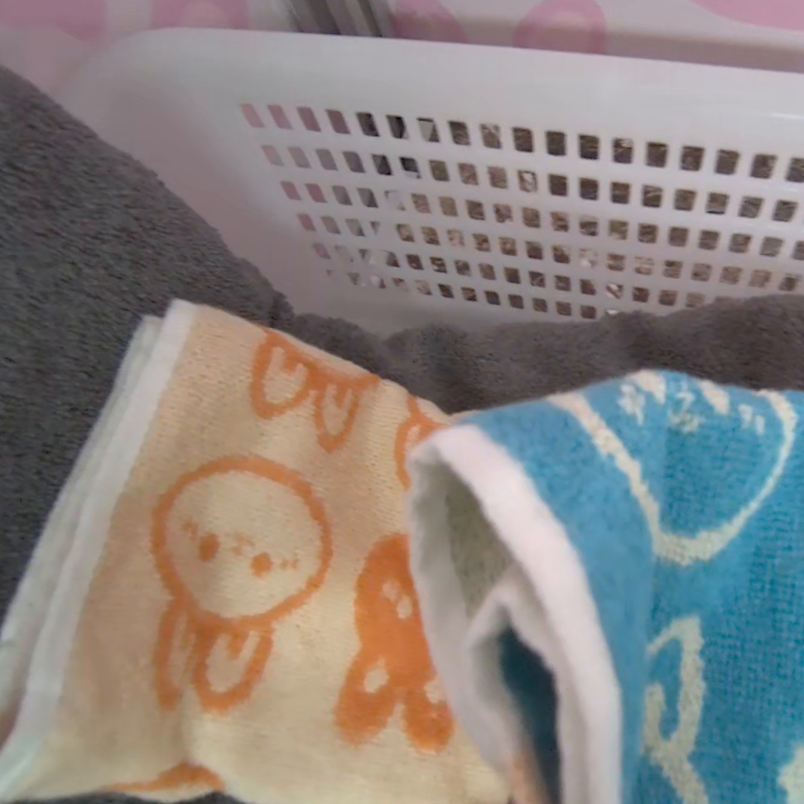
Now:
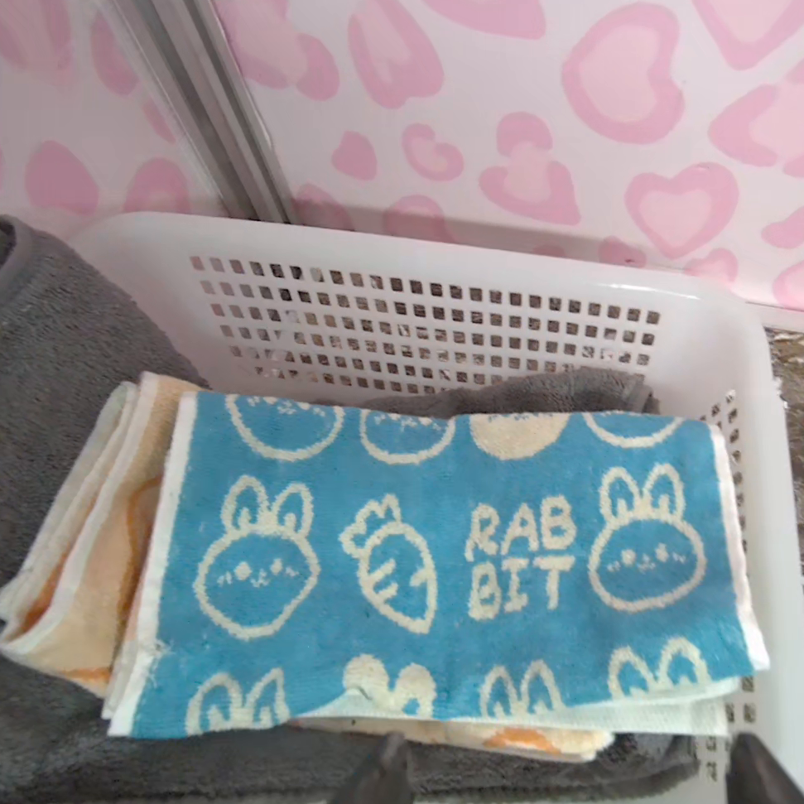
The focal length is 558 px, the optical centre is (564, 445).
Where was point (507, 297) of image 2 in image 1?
[748, 163]
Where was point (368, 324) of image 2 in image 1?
[505, 213]
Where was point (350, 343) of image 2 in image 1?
[477, 240]
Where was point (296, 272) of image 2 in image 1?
[396, 127]
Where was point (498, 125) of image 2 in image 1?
out of view
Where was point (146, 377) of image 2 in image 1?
[175, 307]
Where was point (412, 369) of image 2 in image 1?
[566, 281]
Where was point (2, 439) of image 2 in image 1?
out of view
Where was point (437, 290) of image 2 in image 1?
[624, 152]
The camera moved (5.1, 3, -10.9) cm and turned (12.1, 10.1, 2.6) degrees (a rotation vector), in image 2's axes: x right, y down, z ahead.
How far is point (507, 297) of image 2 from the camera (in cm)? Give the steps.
In image 1: (748, 163)
Lens distortion: small, but non-square pixels can throw off triangulation
Depth ≈ 29.3 cm
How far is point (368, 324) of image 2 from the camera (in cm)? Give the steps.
In image 1: (505, 213)
Lens distortion: small, but non-square pixels can throw off triangulation
Depth ≈ 31.9 cm
